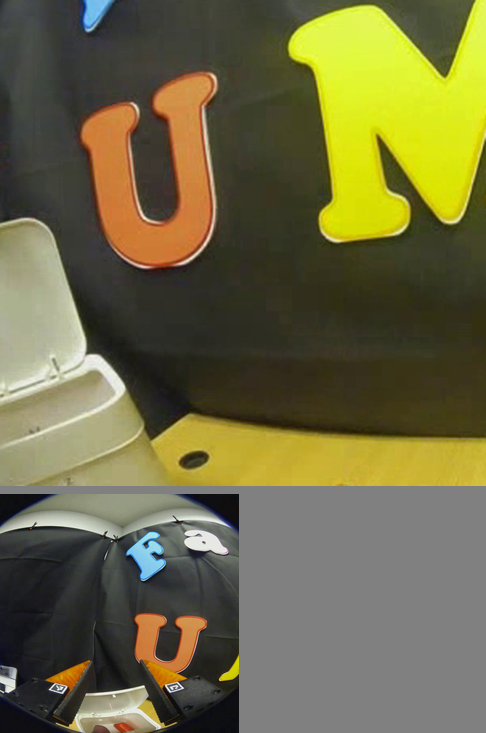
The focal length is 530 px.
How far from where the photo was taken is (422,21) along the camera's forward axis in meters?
0.495

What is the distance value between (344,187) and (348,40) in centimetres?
19.5

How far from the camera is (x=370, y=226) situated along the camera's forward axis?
1.898 ft

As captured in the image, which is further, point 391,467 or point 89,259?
point 89,259

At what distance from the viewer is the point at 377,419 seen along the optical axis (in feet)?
2.218

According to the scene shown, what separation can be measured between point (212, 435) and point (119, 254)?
36.7 cm

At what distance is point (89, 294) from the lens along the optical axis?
877mm

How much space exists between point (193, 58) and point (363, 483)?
686mm

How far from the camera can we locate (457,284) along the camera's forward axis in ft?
1.753

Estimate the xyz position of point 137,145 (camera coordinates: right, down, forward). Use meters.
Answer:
(-0.174, -0.164, 0.777)

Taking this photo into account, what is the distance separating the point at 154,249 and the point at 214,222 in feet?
0.445

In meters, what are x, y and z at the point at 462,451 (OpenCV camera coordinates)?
(0.270, 0.320, 0.587)

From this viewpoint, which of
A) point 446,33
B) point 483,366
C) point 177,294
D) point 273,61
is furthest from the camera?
point 177,294

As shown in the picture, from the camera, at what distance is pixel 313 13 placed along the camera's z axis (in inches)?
22.68

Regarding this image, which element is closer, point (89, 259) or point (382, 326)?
point (382, 326)

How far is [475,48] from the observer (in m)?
0.462

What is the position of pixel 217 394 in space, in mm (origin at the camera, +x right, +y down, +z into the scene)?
(-59, 280, 845)

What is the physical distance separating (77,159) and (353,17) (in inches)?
20.63

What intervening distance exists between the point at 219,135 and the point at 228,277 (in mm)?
220

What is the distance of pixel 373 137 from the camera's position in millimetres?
553

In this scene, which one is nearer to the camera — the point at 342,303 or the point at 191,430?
the point at 342,303

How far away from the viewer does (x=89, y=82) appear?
0.807 meters

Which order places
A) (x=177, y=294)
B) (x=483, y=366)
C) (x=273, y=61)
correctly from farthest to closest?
(x=177, y=294) → (x=273, y=61) → (x=483, y=366)
